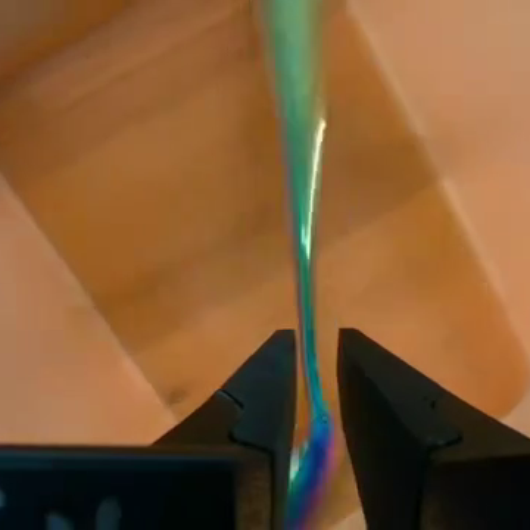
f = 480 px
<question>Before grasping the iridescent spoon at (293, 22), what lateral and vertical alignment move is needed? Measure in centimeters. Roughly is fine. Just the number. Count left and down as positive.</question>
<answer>+1, -8</answer>
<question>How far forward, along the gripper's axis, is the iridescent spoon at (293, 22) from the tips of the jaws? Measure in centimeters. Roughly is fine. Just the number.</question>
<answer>6</answer>
